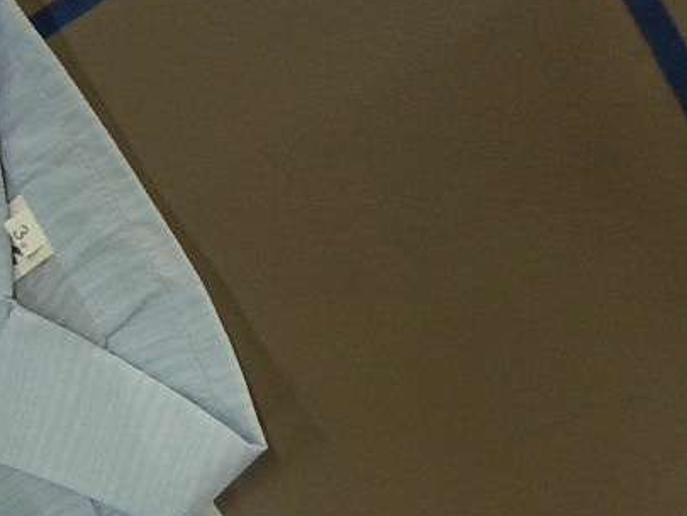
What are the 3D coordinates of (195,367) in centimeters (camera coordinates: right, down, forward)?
(-5.3, 3.9, 27.9)

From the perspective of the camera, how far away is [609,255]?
26.3 cm

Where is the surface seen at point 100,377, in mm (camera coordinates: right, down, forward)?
(-89, 44, 283)

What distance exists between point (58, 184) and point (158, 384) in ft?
0.267

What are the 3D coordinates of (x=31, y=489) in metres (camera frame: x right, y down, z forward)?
(-0.119, 0.088, 0.294)

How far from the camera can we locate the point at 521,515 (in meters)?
0.278

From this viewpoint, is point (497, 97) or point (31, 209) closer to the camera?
point (497, 97)

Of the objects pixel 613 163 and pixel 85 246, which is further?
pixel 85 246

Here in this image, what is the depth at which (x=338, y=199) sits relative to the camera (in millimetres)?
270

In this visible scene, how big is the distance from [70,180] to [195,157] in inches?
1.88

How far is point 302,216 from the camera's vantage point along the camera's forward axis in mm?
272

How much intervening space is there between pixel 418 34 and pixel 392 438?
13.8 centimetres

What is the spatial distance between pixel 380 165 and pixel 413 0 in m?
0.055

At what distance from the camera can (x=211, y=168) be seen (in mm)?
273

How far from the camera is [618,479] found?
27.2 cm

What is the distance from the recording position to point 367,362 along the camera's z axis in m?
0.277

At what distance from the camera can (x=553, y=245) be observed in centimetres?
26.4

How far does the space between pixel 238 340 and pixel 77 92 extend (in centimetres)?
10.6

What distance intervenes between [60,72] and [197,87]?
51 millimetres

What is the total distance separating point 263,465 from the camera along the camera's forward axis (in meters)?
0.286

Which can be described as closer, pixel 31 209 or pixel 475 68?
pixel 475 68
